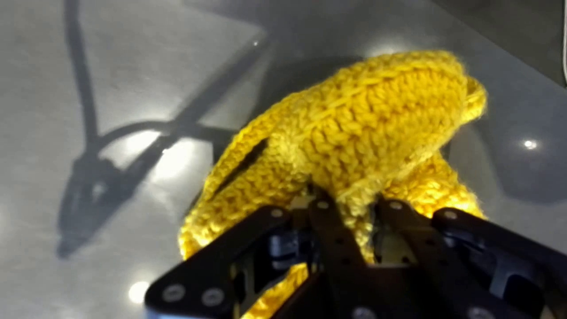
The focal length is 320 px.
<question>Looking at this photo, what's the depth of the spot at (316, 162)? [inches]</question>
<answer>5.2 inches</answer>
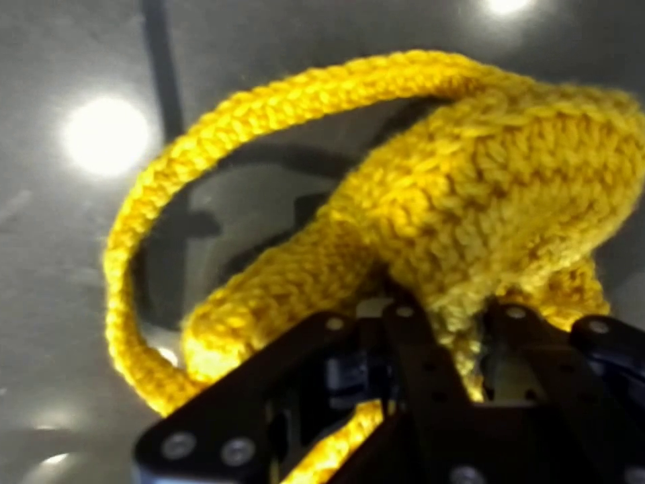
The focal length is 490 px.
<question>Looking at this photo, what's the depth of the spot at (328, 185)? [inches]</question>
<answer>6.4 inches</answer>
